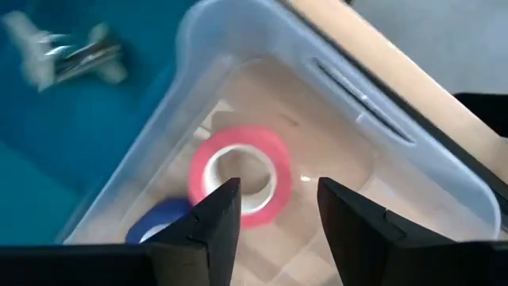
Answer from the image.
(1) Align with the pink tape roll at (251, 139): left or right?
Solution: Left
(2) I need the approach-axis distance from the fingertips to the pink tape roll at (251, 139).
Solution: 4.1 centimeters
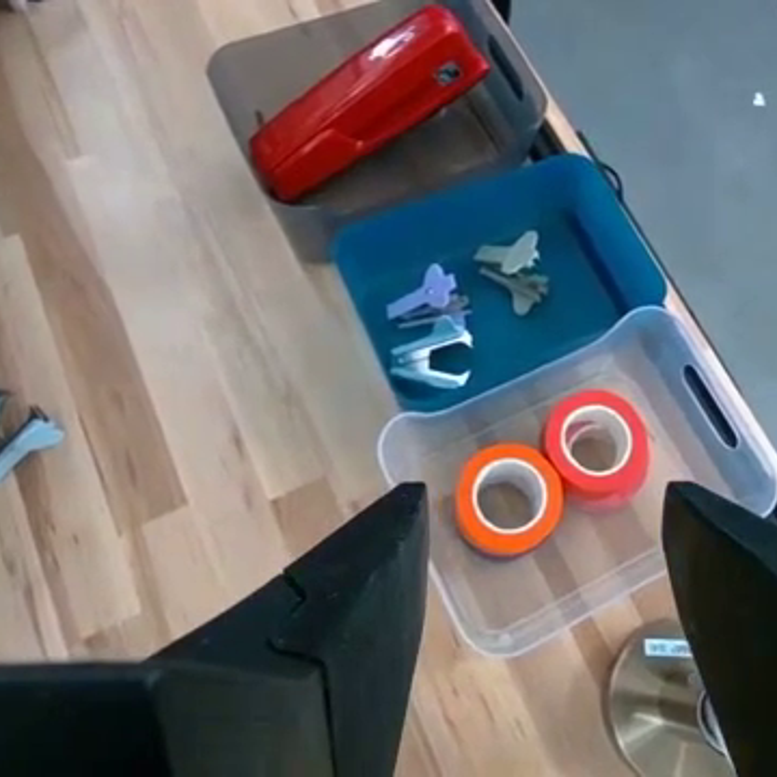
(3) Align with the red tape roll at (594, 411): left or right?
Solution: Right
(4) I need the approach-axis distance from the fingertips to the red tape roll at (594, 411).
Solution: 29.4 centimeters
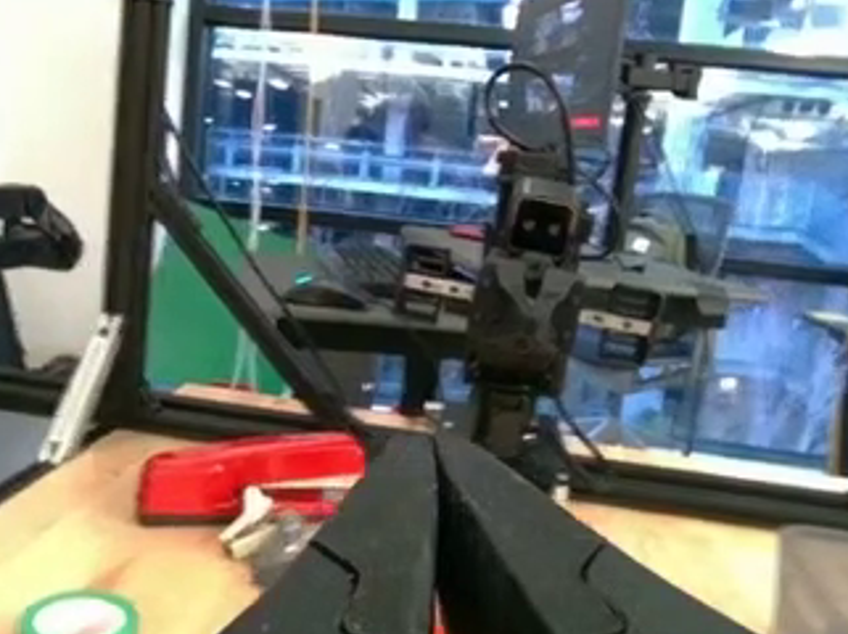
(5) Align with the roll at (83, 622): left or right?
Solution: Left
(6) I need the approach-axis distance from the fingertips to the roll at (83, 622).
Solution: 26.2 centimeters
